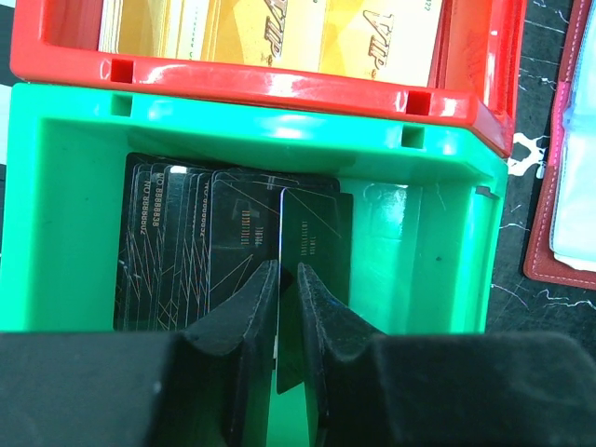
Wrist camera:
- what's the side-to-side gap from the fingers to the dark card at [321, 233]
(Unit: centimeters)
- Right by 1.6 centimetres
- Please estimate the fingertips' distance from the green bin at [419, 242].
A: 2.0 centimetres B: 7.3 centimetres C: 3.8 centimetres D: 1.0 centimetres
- B
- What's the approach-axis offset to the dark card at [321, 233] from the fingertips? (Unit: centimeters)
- 2.3 centimetres
